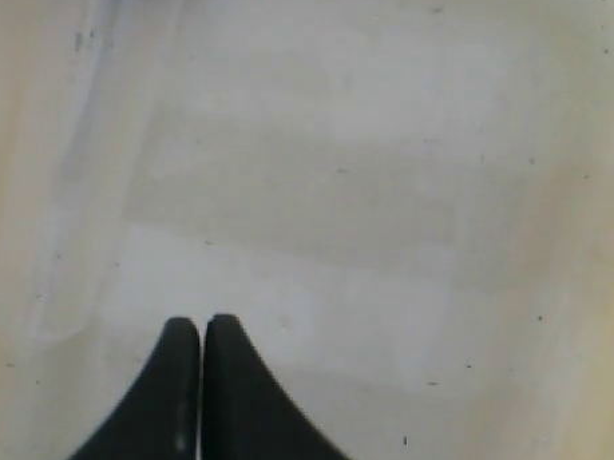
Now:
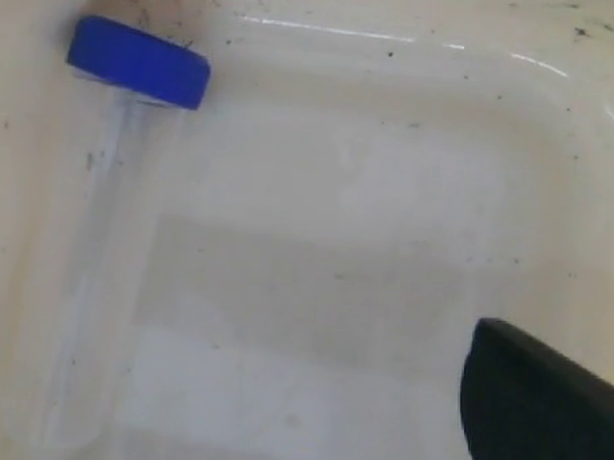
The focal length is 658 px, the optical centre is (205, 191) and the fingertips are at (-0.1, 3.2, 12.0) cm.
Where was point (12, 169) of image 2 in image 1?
out of view
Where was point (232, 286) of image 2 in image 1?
[228, 181]
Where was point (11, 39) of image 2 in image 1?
out of view
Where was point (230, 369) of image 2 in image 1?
[220, 266]
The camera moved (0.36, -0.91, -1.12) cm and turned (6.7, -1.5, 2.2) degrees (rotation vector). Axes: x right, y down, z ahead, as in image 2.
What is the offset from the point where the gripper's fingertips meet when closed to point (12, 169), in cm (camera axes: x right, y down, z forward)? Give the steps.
In image 1: out of view, so can't triangulate
Depth ≈ 16.3 cm
Right of the camera = (x - centre x) × depth / focal length = (12 - 205) × 16.3 / 658 = -4.8 cm
Down from the camera = (y - centre y) × depth / focal length = (169 - 191) × 16.3 / 658 = -0.5 cm
Offset = (right, down, depth) - fingertips = (-4.8, -0.5, 16.3) - (-0.1, 3.2, 12.0) = (-4.7, -3.7, 4.3) cm
Is that point where the fingertips would close? no
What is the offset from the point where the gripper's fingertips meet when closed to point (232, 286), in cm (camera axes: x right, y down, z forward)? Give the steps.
In image 1: (228, 181)
Lens distortion: small
Corrected for the turn = (228, 181) rotated by (-6.7, 1.5, -2.2) degrees = (247, 257)
Parallax in y = 257 - 286 = -29 px
Pixels from centre = 257 - 191 = 66 px
Depth = (focal length × move down - pixels from centre × move ahead) / parallax = (658 × (-0.91) - 66 × (-1.12)) / (-29) = (-598.78 - (-73.92)) / (-29) = -524.86 / (-29) = 18.1 cm
Right of the camera = (x - centre x) × depth / focal length = (232 - 205) × 18.1 / 658 = 0.7 cm
Down from the camera = (y - centre y) × depth / focal length = (286 - 191) × 18.1 / 658 = 2.6 cm
Offset = (right, down, depth) - fingertips = (0.7, 2.6, 18.1) - (-0.1, 3.2, 12.0) = (0.8, -0.6, 6.1) cm
Is that point where the fingertips would close? no
